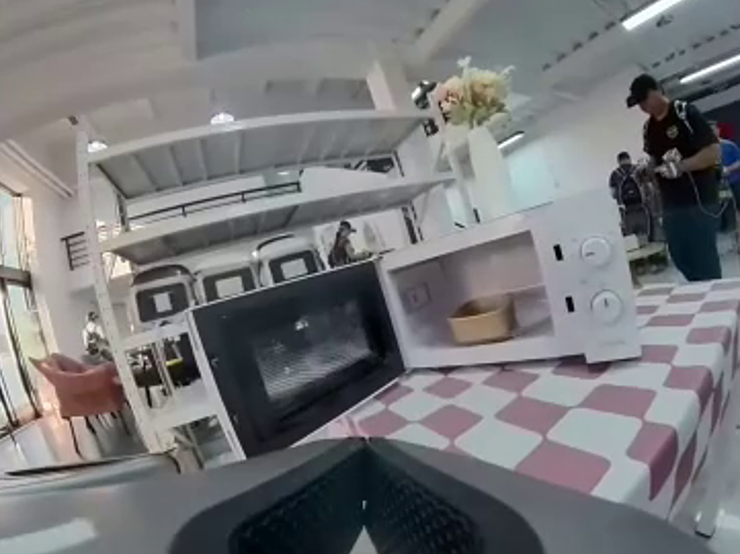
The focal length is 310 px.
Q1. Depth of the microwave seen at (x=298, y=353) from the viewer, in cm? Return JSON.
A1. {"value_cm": 47.4}

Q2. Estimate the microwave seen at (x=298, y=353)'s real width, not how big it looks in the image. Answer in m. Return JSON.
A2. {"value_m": 0.230}

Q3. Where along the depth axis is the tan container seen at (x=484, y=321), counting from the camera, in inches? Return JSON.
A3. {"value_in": 20.2}

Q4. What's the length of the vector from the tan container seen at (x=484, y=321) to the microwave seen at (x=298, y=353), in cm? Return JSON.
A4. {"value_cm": 31.5}

